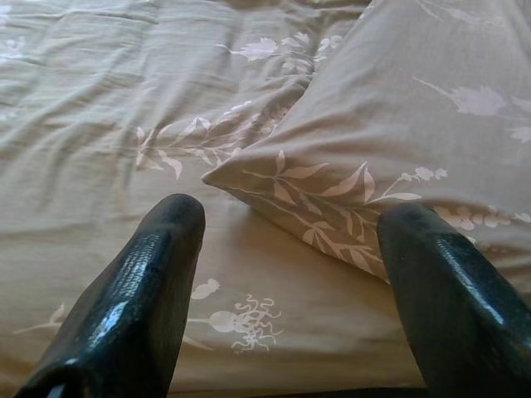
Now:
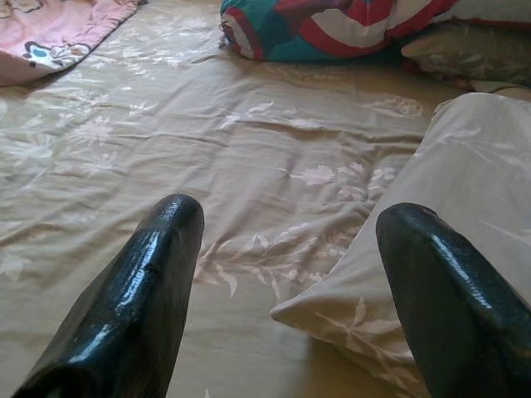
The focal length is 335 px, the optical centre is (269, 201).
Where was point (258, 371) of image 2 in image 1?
[209, 242]
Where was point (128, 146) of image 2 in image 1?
[36, 29]
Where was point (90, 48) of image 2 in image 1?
out of view
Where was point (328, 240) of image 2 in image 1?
[272, 115]
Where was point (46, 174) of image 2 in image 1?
out of view
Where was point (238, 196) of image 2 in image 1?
[174, 77]
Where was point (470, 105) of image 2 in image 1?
out of view
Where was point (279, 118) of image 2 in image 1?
out of view
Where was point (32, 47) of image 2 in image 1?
out of view
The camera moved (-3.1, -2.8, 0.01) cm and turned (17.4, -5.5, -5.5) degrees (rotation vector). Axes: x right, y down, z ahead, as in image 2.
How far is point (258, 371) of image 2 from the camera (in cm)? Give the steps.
Match in image 1: (209, 242)
Lens distortion: small
Corrected for the turn = (209, 242) rotated by (-17.4, 5.5, 5.5) degrees = (229, 346)
Parallax in x = 229 − 258 = -29 px
Pixels from centre = 229 − 269 = -40 px
Depth = (focal length × move right − pixels from centre × move ahead) ÷ parallax = (335 × (-3.1) − (-40) × 0.01) ÷ (-29) = (-1038.5 − (-0.4)) ÷ (-29) = -1038.1 ÷ (-29) = 35.8 cm
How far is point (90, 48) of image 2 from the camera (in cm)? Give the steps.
Match in image 1: out of view, so can't triangulate
Estimated depth ≈ 81.5 cm
